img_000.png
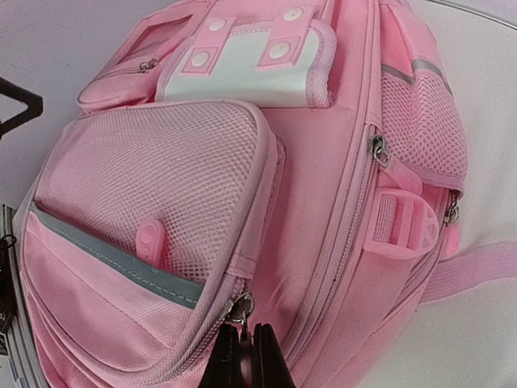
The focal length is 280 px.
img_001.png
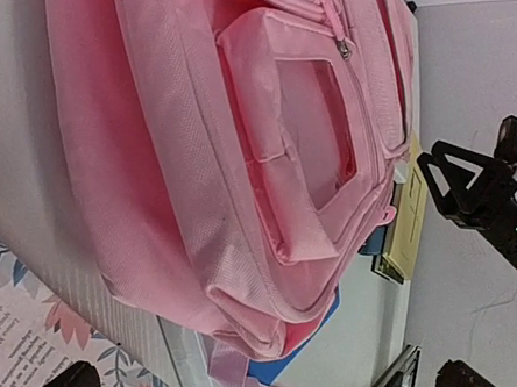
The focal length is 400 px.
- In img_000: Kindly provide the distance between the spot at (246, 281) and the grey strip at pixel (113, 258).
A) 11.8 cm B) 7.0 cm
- B) 7.0 cm
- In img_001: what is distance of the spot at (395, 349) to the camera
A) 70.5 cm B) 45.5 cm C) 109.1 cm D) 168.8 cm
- A) 70.5 cm
